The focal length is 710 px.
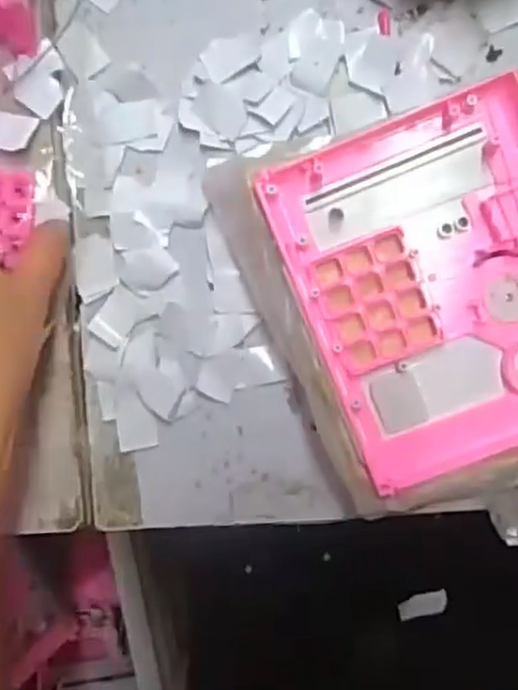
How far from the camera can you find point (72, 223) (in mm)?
381

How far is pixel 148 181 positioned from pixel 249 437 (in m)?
0.15

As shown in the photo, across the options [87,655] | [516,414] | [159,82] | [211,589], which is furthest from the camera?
[87,655]

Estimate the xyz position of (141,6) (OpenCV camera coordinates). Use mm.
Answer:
(-64, -185, 375)

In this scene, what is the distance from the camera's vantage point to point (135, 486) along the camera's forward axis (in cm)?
39.2

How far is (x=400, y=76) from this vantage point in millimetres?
358

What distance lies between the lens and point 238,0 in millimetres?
370

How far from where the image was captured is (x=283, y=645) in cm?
43.4

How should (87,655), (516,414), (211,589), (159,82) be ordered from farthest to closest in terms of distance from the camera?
1. (87,655)
2. (211,589)
3. (159,82)
4. (516,414)

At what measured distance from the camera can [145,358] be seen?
383mm

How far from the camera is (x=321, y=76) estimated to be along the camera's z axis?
0.36 metres

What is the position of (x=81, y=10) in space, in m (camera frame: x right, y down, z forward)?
(-0.097, -0.183, 0.377)

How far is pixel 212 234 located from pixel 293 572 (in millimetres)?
212

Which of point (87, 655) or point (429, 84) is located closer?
point (429, 84)

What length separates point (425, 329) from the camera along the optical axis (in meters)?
0.34

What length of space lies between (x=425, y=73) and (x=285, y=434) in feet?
0.66

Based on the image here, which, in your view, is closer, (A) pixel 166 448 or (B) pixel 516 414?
(B) pixel 516 414

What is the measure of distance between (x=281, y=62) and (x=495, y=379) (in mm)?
196

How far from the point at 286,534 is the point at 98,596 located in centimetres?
40.2

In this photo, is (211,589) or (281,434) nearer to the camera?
(281,434)

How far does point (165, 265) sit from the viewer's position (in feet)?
1.25

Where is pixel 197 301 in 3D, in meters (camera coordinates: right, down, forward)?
(-0.033, -0.024, 0.380)

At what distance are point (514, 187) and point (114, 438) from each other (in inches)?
9.61
